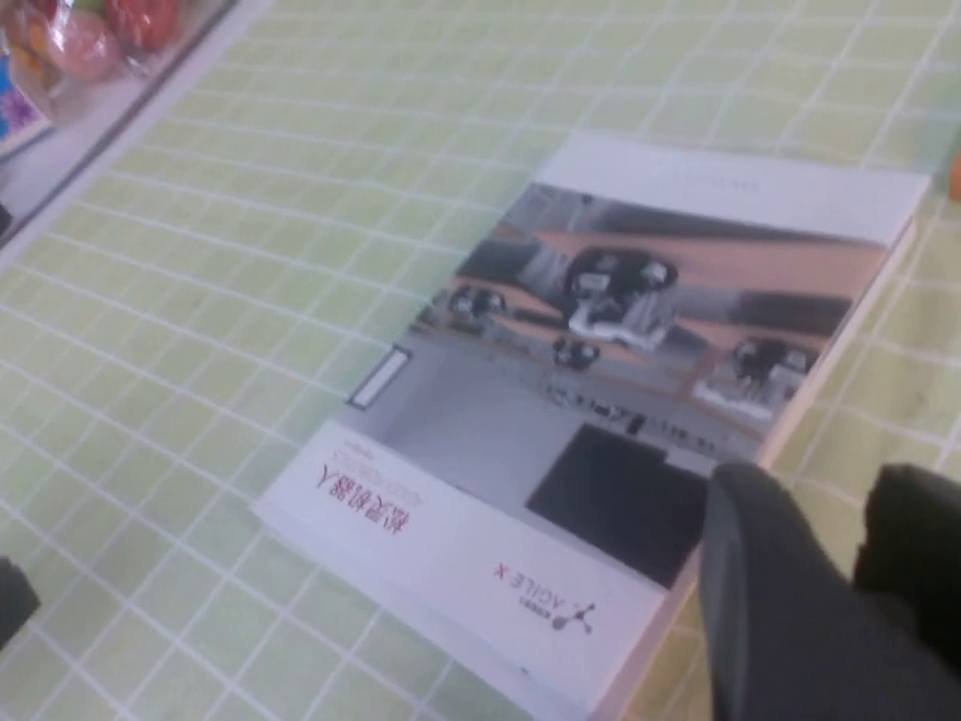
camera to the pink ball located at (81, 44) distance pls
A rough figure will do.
Around 981 millimetres.
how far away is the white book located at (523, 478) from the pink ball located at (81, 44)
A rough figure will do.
Around 824 millimetres.
